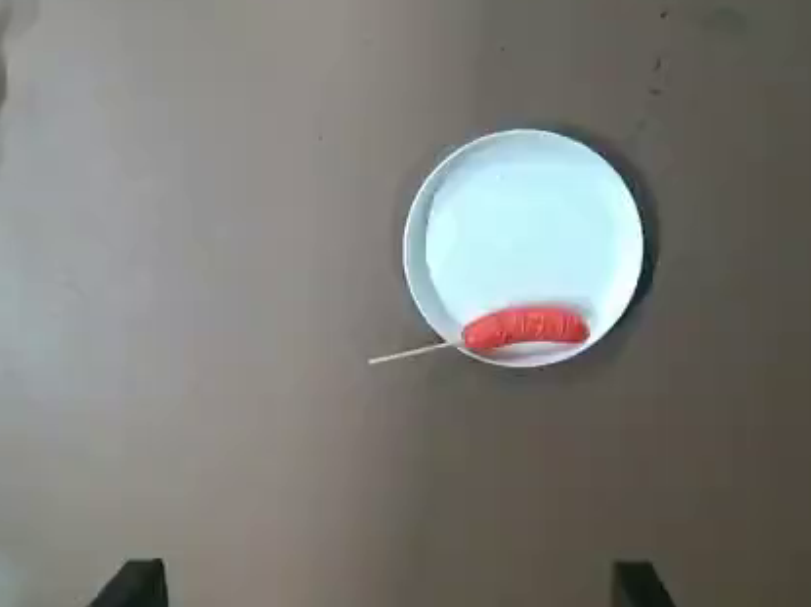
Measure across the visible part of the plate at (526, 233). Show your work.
True size ≈ 18.3 cm
Edges: (403, 247), (641, 247)
Apparent size = 641 - 403 = 238 px
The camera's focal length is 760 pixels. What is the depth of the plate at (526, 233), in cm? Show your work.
Distance = focal length * true size / apparent size = 760 * 18.3 / 238 = 58.4 cm
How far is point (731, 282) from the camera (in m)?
0.595
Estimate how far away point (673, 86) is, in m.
0.570
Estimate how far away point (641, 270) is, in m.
0.598
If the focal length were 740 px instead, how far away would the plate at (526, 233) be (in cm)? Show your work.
Distance = focal length * true size / apparent size = 740 * 18.3 / 238 = 56.9 cm
